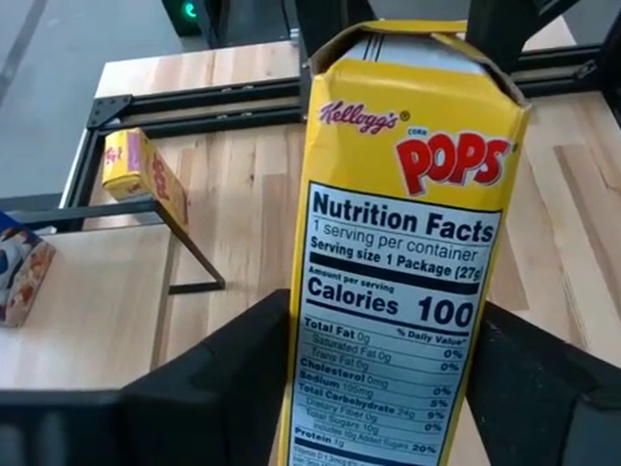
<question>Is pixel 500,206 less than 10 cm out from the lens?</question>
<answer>yep</answer>
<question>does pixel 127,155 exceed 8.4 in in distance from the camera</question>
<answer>yep</answer>
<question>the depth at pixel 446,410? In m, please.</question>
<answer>~0.087 m</answer>
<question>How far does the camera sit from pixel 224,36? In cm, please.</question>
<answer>~198.0 cm</answer>
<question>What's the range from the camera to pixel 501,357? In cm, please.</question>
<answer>~7.5 cm</answer>
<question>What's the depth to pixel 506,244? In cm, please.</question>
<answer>~47.6 cm</answer>
